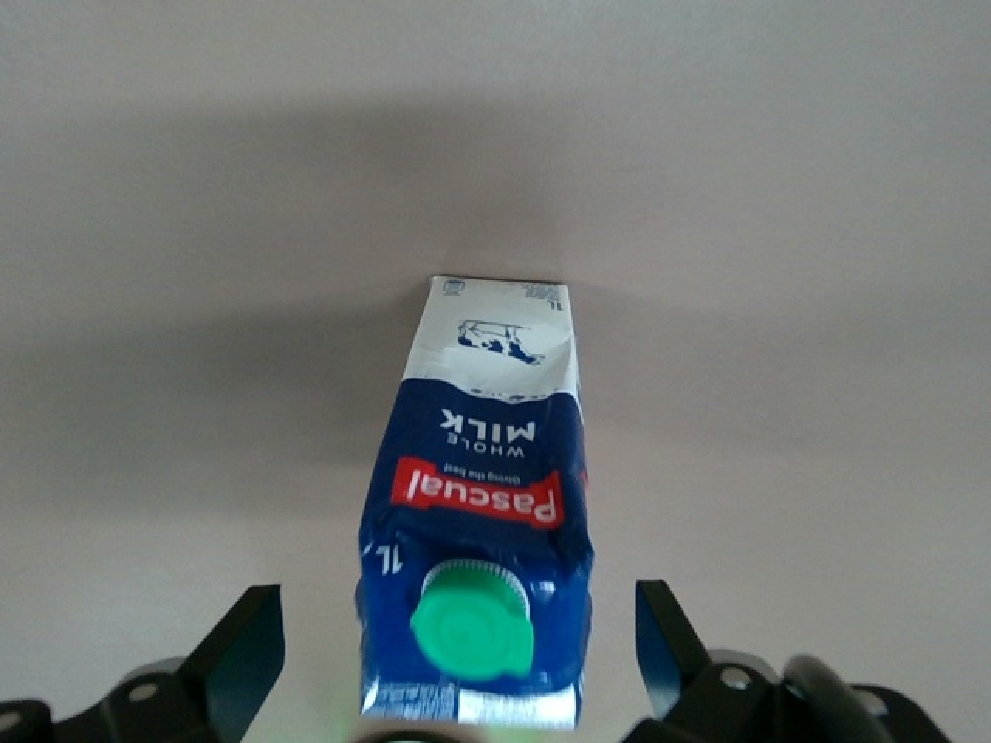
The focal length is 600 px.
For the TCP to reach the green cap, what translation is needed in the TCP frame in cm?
0.3 cm to the right, 0.7 cm down, 0.4 cm back.

